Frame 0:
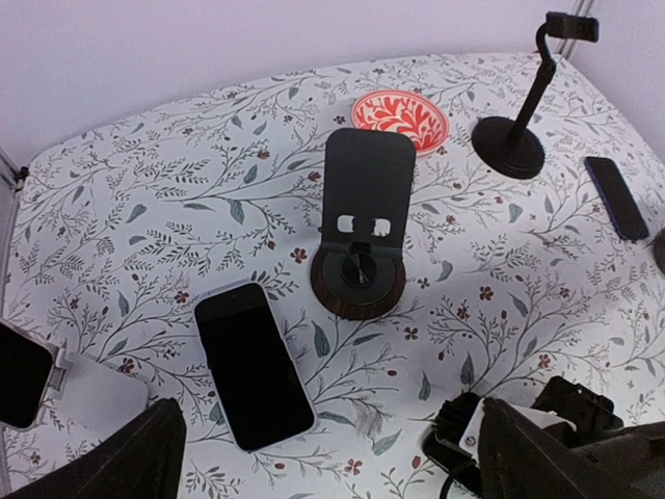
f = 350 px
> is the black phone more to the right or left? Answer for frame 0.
left
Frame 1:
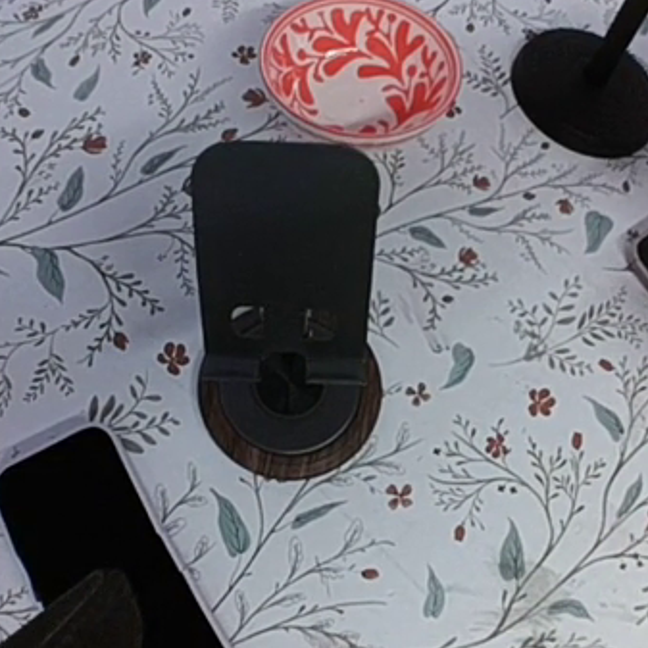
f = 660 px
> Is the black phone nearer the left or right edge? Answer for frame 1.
left
